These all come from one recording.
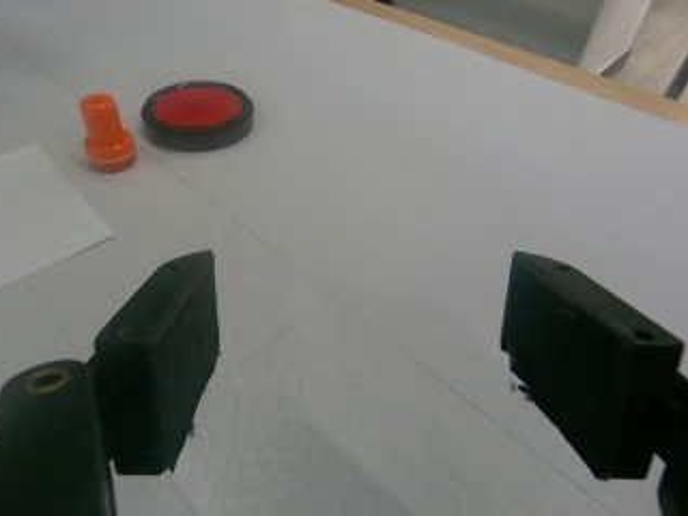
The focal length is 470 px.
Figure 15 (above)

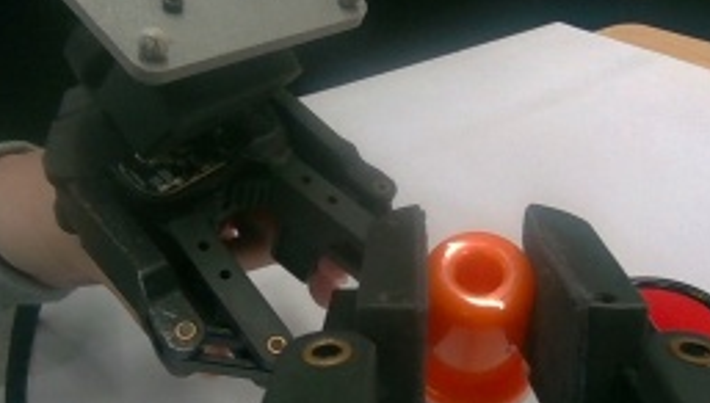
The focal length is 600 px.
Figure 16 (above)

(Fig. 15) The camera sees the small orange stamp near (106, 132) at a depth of 24.0 centimeters.
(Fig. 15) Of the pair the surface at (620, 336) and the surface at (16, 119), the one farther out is the surface at (16, 119).
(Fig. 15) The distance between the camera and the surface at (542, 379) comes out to 8.7 centimeters.
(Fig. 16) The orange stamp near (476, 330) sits 8.9 centimeters from the camera.
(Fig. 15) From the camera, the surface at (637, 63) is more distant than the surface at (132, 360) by 197.2 centimeters.
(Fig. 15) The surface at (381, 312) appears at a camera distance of 19.8 centimeters.
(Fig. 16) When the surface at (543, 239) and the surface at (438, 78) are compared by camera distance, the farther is the surface at (438, 78).
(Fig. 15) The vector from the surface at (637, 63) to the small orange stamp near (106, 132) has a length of 238.3 centimeters.
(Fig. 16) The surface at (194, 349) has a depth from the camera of 15.1 centimeters.
